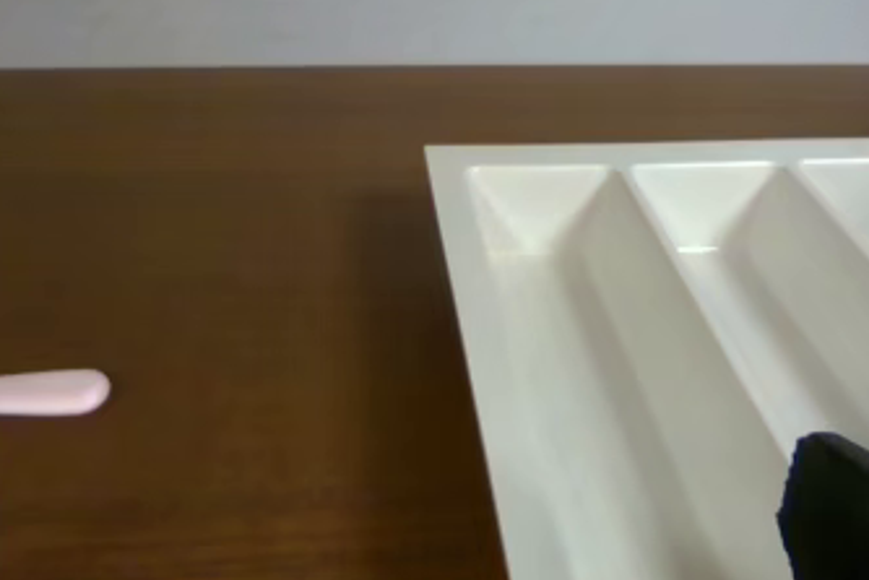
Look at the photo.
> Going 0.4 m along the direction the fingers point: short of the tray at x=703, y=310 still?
Nope
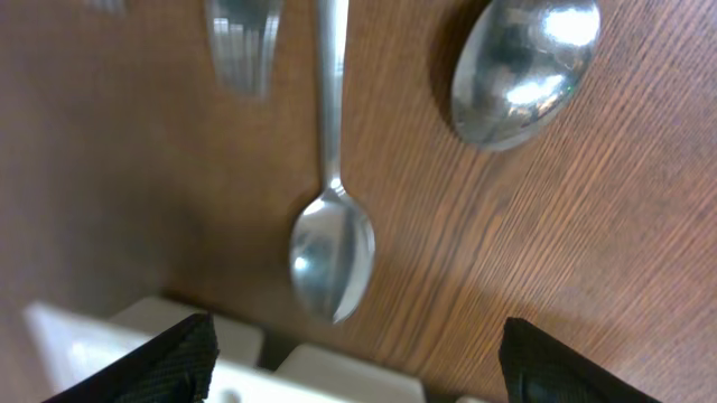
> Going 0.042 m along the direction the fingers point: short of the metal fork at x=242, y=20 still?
Yep
